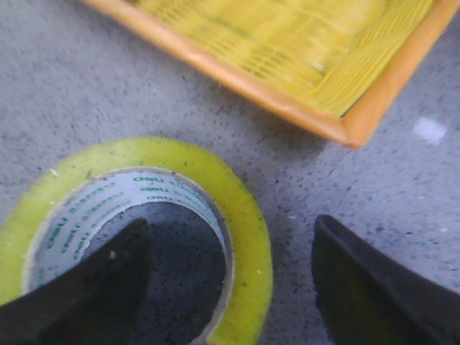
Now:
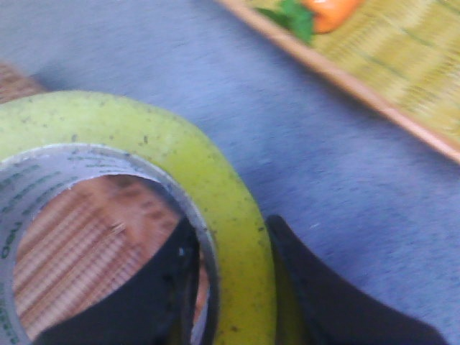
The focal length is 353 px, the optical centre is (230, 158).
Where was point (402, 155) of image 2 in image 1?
[240, 127]
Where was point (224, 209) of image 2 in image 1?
moved
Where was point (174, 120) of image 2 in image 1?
moved
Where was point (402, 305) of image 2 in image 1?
hidden
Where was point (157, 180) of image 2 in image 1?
moved
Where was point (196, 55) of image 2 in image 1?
out of view
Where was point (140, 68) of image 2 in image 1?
out of view
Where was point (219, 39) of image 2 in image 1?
out of view
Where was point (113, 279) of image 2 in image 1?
out of view
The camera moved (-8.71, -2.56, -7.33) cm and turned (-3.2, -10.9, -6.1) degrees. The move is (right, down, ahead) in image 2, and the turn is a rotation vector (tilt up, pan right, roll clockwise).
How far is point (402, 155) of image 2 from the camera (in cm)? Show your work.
Match in image 1: (240, 127)
Lens distortion: small
Without the rotation = (240, 127) rotated by (3.2, 10.9, 6.1) degrees = (313, 111)
Shift in x = 313 − 402 = -89 px
Pixels from centre = 313 − 230 = 83 px
Depth = (focal length × move right − pixels from centre × move ahead) / shift = (353 × (-8.71) − 83 × (-7.33)) / (-89) = (-3074.63 − (-608.39)) / (-89) = -2466.24 / (-89) = 27.7 cm
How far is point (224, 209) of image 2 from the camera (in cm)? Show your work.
Match in image 1: it moved, so can't triangulate
Depth by eye ≈ 9.5 cm
